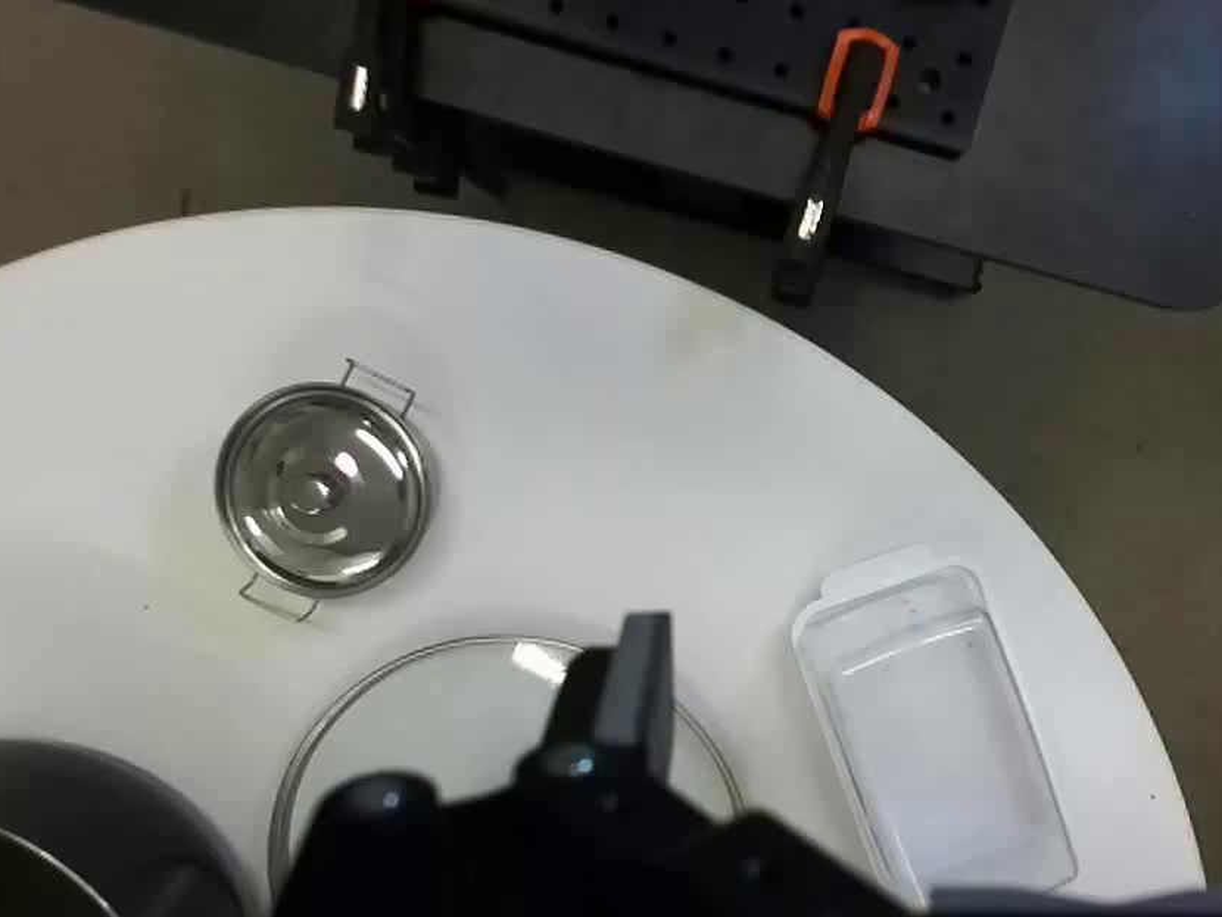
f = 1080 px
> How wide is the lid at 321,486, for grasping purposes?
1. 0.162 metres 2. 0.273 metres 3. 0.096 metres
3. 0.096 metres
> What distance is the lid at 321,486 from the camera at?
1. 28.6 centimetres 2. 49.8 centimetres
2. 49.8 centimetres
